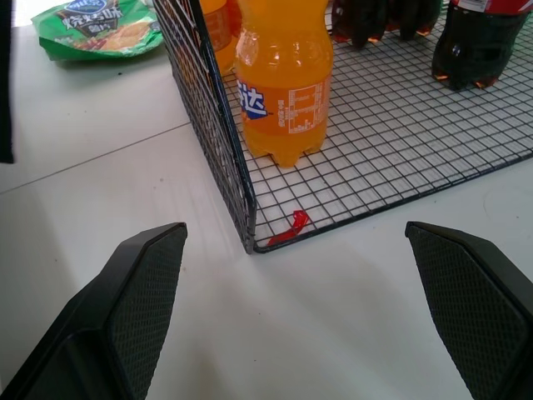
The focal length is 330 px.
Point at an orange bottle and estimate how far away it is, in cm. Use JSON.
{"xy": [282, 82], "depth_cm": 19.3}
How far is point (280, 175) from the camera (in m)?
0.244
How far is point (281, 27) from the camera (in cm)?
17.5
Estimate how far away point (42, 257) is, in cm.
20.8
